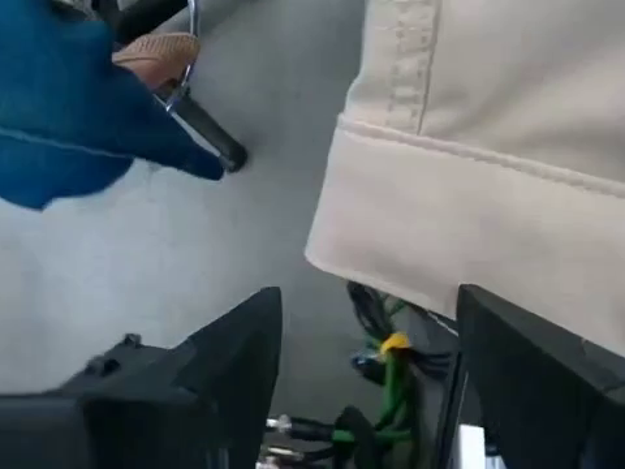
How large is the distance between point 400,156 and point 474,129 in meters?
0.021

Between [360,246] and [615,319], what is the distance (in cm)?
7.0

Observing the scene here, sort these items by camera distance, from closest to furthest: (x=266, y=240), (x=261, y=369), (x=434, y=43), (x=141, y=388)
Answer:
1. (x=141, y=388)
2. (x=261, y=369)
3. (x=434, y=43)
4. (x=266, y=240)

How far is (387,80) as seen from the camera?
117mm

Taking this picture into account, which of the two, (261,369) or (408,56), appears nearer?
(261,369)

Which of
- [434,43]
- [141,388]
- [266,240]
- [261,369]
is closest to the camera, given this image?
[141,388]

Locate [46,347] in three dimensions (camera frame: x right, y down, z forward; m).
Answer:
(-0.640, 0.272, 1.037)

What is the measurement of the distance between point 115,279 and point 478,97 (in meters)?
1.017

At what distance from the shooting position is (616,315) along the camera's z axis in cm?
10.4

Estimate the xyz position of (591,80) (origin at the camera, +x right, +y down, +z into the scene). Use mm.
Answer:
(69, -38, 100)

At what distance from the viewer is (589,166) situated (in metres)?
0.104

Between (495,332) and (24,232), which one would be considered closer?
(495,332)

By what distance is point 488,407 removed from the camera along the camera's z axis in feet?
0.300

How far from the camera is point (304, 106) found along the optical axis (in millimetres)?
869

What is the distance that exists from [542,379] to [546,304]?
1.74 inches

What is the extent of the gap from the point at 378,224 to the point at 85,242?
1.027 m

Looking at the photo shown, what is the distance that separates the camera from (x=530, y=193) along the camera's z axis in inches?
4.15

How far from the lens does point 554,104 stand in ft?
0.341

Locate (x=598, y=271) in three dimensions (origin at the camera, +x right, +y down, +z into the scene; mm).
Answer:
(73, 9, 103)

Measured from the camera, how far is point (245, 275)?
3.032 ft

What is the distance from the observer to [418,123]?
0.382 feet

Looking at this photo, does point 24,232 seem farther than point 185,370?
Yes

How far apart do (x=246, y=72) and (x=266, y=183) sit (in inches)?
9.23
